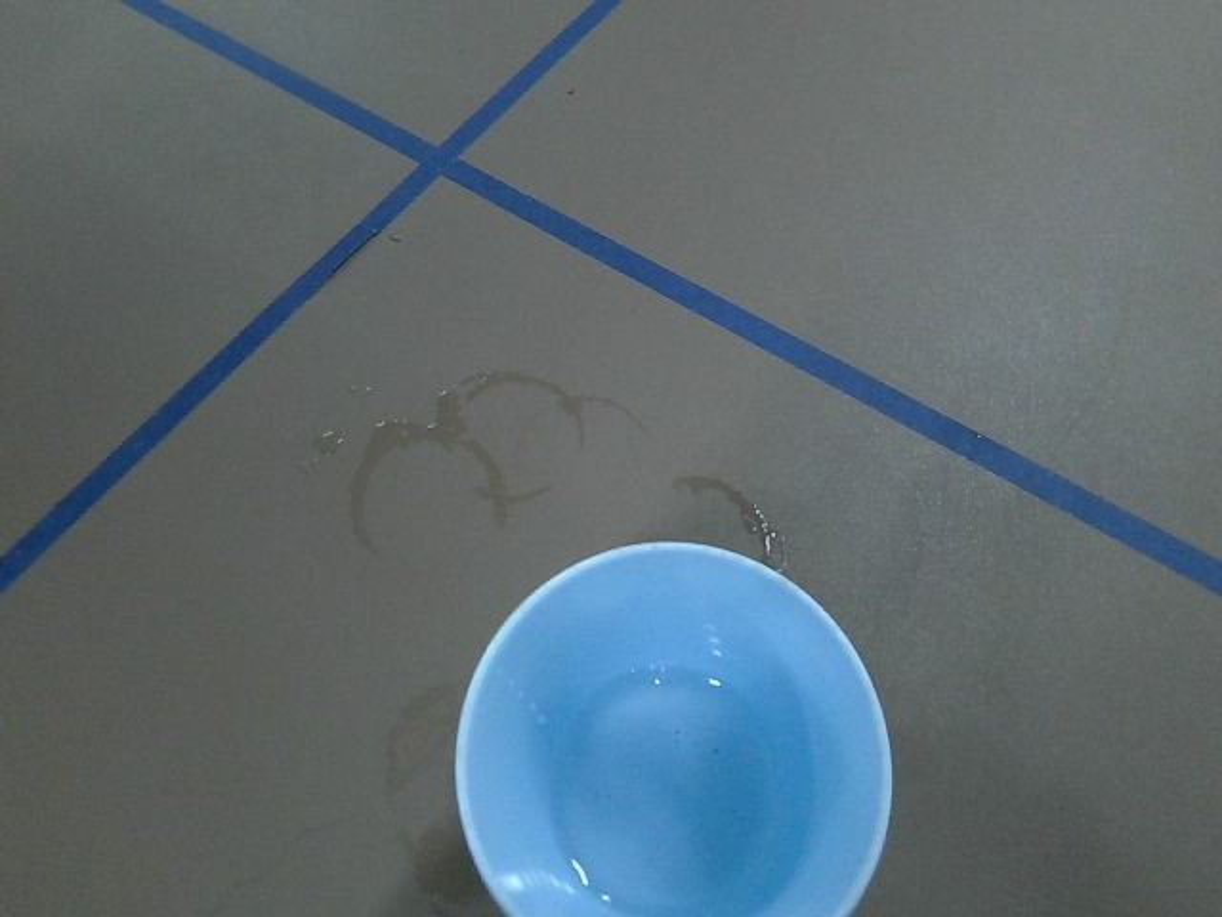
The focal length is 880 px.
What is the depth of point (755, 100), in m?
0.341
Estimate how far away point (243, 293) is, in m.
0.313
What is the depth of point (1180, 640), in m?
0.241
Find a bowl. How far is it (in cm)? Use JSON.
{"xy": [676, 755], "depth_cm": 23.0}
